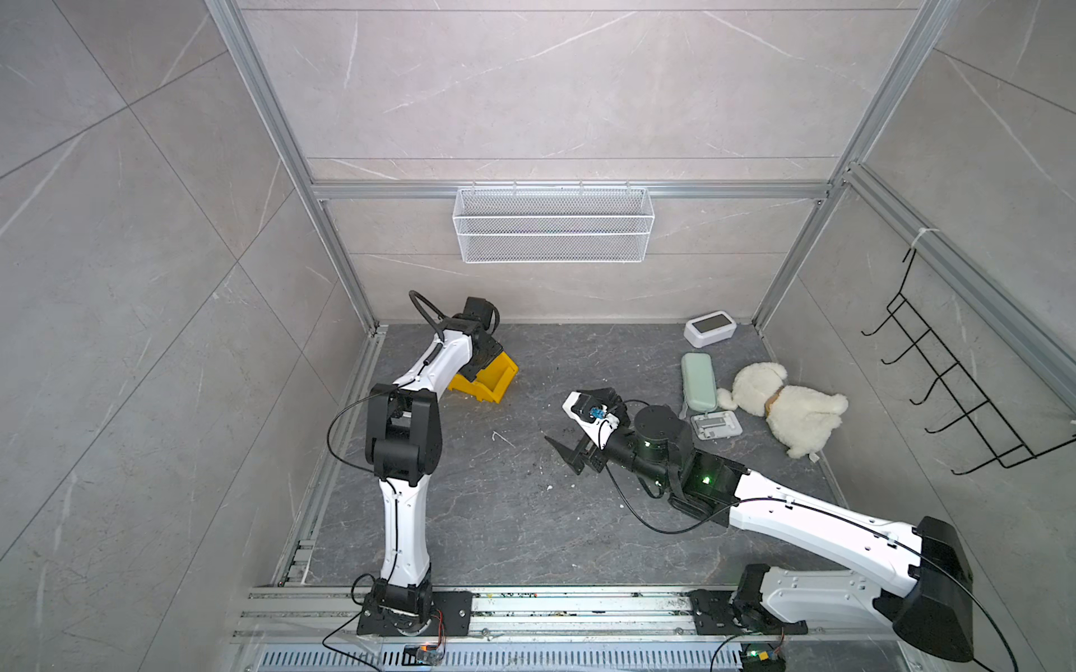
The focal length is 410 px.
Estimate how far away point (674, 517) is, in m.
0.867
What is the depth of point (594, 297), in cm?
121.0
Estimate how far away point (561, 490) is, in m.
0.906
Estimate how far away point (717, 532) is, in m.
0.849
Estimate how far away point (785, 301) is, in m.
1.177
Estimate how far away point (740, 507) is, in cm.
50.0
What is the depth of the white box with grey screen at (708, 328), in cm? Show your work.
Edges: (683, 336), (733, 320)
Real size ≈ 15.6 cm
Size in pixels = √((733 - 683)² + (336 - 320)²) = 52 px
Depth = focal length · real size / size in pixels = 410 · 15.6 / 52 = 123.0 cm
